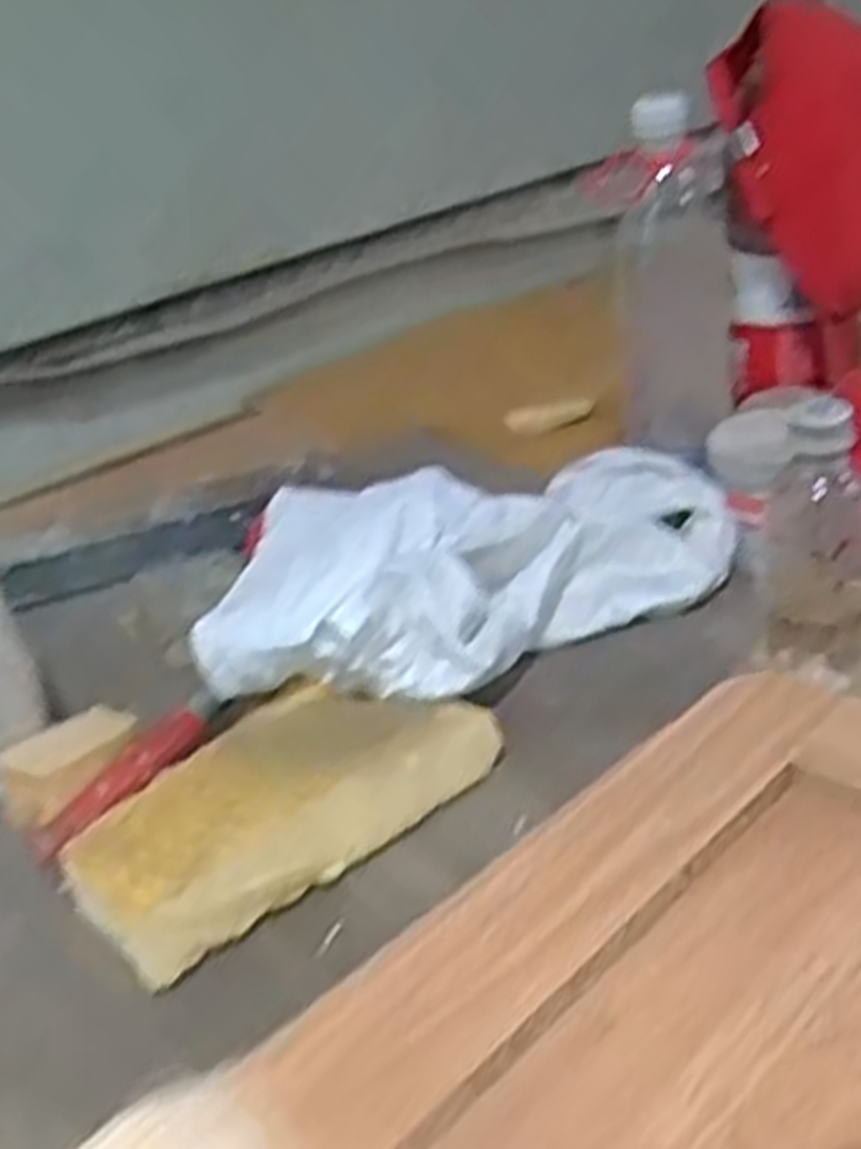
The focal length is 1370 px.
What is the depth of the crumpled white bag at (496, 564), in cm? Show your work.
Endpoints: (199, 619), (732, 567)
True size ≈ 32.2 cm
Apparent size = sqrt((732 - 199)^2 + (619 - 567)^2) = 536 px
Depth = focal length * true size / apparent size = 1370 * 32.2 / 536 = 82.3 cm
